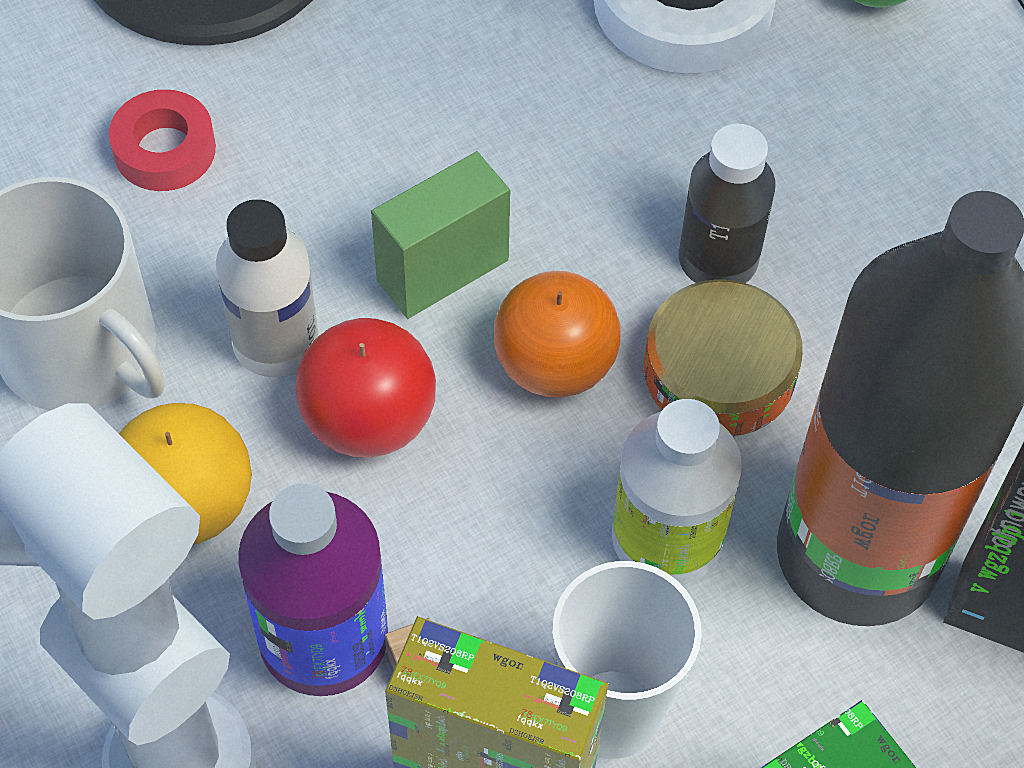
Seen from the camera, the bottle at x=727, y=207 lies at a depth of 109 cm.
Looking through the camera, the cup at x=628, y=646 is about 101 cm away.
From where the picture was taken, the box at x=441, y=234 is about 109 cm away.
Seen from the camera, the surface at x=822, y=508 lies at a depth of 97 cm.
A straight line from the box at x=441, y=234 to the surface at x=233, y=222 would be 12 cm long.
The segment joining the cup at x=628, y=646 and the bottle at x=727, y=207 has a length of 25 cm.
